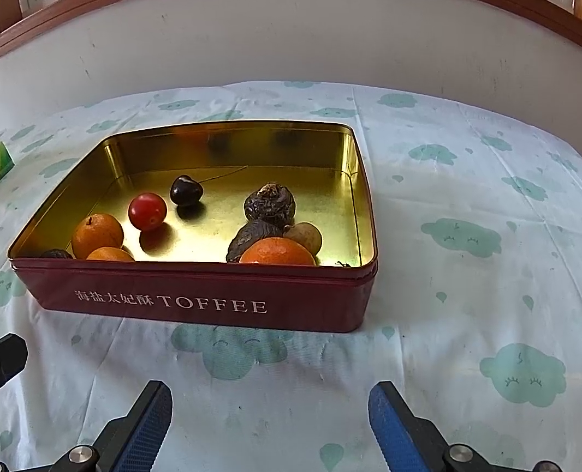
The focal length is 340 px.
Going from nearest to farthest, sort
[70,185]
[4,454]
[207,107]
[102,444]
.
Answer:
1. [102,444]
2. [4,454]
3. [70,185]
4. [207,107]

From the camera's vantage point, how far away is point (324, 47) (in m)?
0.596

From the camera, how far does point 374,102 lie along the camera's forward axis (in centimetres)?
47.9

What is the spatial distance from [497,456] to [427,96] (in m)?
0.536

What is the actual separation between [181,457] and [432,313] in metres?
0.166

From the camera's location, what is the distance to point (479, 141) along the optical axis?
1.335ft

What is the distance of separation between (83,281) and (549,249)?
1.213 ft

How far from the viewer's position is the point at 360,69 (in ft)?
2.015

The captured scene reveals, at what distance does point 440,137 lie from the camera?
0.400 m

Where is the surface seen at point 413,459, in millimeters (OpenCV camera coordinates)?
(33, 55, 67)

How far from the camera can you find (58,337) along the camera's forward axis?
17.7cm

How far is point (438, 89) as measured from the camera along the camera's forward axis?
60.9cm

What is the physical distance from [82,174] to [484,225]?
357 mm

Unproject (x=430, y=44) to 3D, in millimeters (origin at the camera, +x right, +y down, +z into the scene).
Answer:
(277, -395, 554)

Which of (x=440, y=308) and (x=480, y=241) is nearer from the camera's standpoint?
(x=440, y=308)

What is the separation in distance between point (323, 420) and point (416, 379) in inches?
2.21

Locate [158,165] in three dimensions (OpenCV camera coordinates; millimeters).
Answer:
(-132, -75, 319)

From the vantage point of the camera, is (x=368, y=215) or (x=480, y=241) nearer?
(x=368, y=215)

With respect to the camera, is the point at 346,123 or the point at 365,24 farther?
the point at 365,24

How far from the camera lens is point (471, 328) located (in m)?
0.185

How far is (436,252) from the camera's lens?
0.235 metres

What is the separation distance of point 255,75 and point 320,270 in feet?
2.020

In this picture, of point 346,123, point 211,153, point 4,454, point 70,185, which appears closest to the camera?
point 4,454
